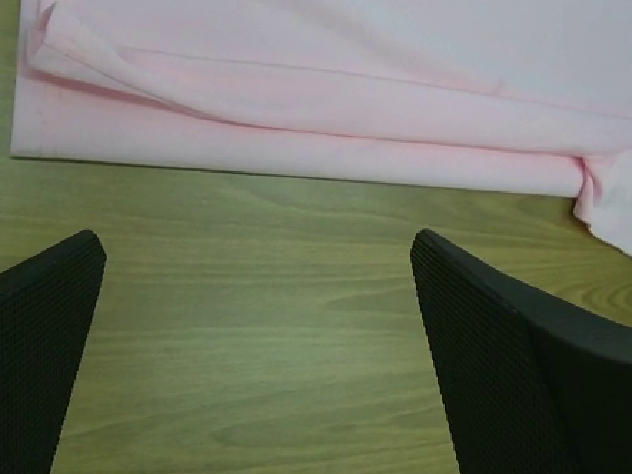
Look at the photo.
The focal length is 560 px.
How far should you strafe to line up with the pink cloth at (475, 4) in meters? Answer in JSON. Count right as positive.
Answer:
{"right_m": 0.143}
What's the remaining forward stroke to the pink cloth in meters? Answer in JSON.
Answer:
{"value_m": 0.250}
